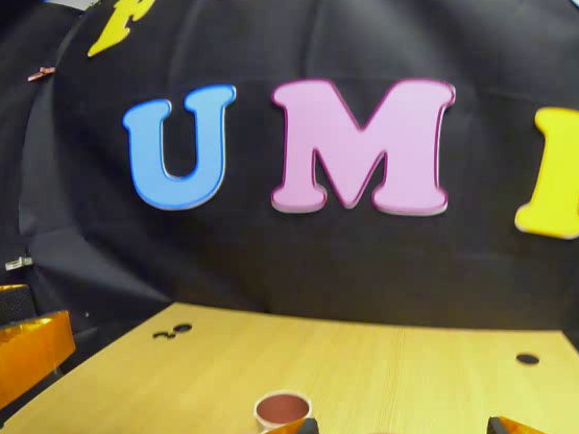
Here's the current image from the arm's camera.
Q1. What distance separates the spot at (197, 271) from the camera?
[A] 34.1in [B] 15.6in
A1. A

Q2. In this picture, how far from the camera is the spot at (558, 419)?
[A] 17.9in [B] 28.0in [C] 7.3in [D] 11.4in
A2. D

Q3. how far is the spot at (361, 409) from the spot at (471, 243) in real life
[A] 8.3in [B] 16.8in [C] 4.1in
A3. B

